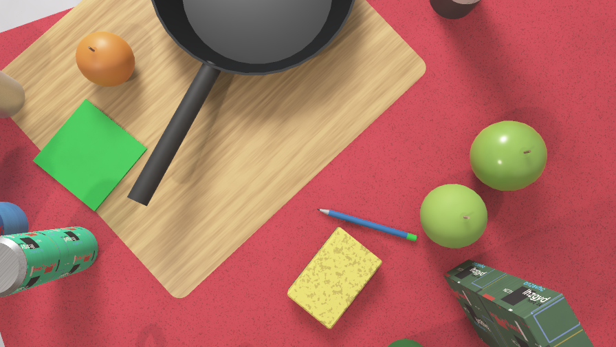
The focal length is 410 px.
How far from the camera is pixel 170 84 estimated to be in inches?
19.68

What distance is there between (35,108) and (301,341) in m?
0.426

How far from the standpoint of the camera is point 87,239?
1.530 feet

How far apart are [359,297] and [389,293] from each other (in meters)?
0.037

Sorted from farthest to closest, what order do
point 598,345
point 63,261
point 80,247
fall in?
point 598,345 → point 80,247 → point 63,261

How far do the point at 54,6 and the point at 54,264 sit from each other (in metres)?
1.345

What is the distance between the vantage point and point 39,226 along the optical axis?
48.8cm

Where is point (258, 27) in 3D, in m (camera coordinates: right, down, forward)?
(-0.061, -0.179, 0.502)

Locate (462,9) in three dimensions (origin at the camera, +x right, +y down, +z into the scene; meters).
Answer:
(0.183, -0.194, 0.486)

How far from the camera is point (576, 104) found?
507 millimetres

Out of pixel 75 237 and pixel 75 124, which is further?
pixel 75 124

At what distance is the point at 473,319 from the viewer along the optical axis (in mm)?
467

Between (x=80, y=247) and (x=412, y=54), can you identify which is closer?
(x=80, y=247)

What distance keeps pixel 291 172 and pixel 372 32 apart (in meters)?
0.201

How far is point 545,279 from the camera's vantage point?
49.4 centimetres

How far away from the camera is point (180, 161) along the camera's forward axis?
49.4 cm

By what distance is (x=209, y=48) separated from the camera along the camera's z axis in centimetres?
49.6
